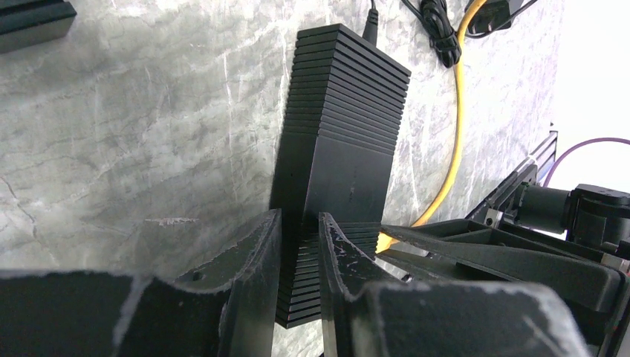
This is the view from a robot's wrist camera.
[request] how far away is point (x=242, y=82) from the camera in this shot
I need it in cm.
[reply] about 14.2 centimeters
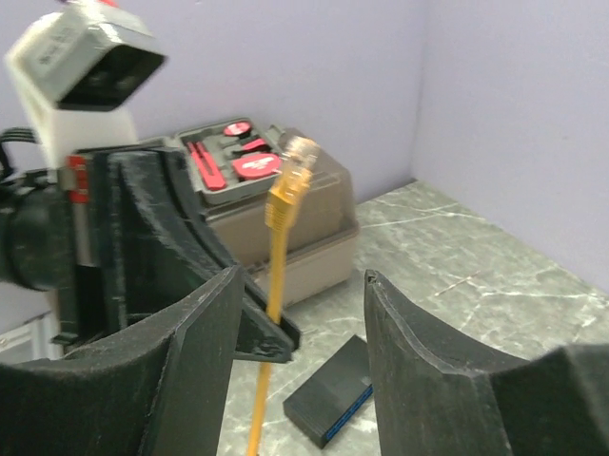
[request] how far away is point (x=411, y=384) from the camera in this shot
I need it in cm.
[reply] about 6.8 centimeters
